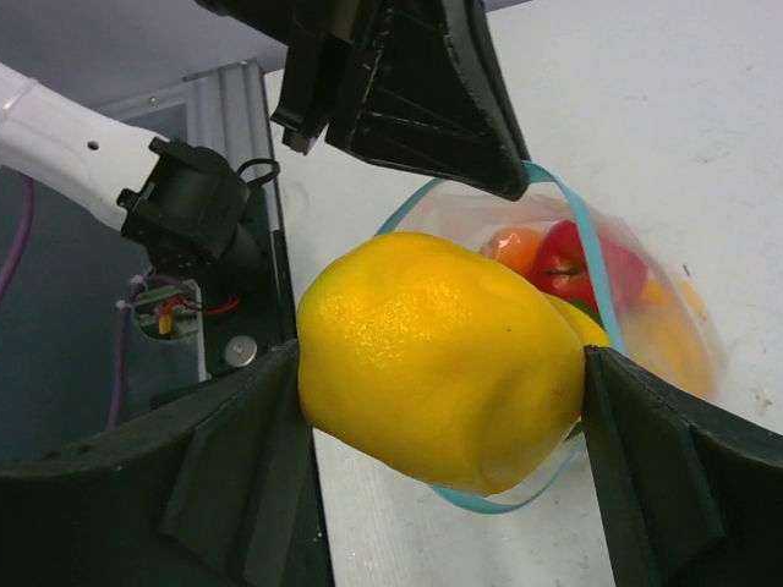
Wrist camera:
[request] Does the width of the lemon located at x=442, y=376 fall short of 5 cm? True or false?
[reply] False.
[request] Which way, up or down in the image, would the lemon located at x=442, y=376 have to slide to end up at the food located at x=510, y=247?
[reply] Up.
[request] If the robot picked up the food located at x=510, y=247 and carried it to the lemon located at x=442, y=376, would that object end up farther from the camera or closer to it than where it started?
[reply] Closer.
